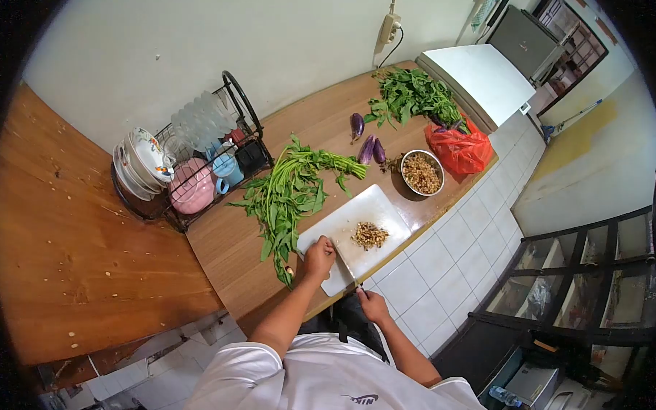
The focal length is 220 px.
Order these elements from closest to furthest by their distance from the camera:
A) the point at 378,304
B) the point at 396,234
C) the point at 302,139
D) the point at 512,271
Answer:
the point at 378,304, the point at 396,234, the point at 302,139, the point at 512,271

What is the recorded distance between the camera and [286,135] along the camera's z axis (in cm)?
83.7

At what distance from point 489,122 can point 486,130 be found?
2.04 inches

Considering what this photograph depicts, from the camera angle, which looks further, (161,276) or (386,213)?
(386,213)

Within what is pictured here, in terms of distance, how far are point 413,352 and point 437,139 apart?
31.17 inches

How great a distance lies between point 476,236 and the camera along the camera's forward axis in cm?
153.4

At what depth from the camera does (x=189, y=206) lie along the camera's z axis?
25.48 inches

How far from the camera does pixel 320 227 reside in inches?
29.22

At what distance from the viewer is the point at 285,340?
0.410 meters

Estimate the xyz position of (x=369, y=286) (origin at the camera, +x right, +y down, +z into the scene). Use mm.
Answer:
(281, 544, 1410)

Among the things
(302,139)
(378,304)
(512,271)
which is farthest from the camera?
(512,271)

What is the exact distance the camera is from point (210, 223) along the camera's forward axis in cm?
73.1

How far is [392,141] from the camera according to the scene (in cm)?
85.2

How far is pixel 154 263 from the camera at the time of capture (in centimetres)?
45.0

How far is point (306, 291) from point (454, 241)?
57.04 inches

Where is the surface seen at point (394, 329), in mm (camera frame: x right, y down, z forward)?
(173, 324, 496)

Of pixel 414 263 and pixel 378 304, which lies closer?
pixel 378 304

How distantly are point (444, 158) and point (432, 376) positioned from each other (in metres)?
0.797

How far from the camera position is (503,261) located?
4.938 ft

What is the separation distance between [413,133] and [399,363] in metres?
0.848

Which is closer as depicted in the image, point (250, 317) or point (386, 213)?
point (250, 317)

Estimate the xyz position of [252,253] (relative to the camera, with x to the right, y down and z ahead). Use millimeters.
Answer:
(-256, 161, 715)

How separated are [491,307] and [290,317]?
5.584ft
